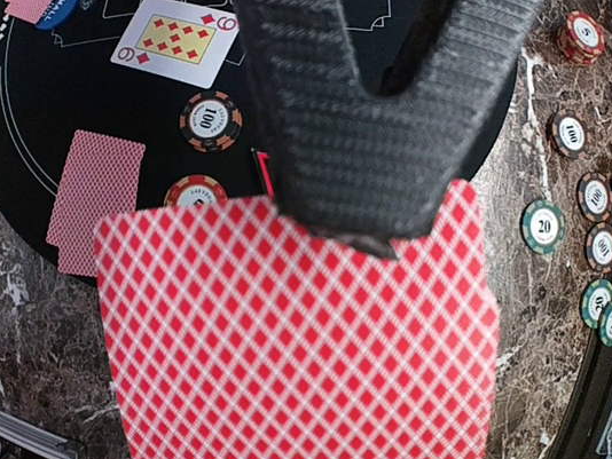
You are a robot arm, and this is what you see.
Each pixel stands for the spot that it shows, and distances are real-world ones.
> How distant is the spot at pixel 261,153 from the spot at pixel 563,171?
22.5 centimeters
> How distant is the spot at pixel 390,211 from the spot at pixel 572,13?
33.0 centimeters
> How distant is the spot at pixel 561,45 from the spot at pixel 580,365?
26.1 centimeters
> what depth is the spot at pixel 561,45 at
25.3 centimeters
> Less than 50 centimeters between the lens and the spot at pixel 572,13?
yes
